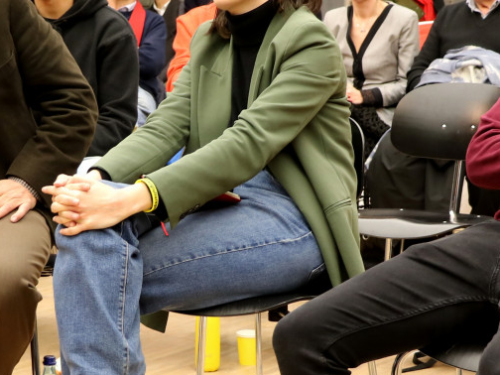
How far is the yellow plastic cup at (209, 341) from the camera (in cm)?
315.0
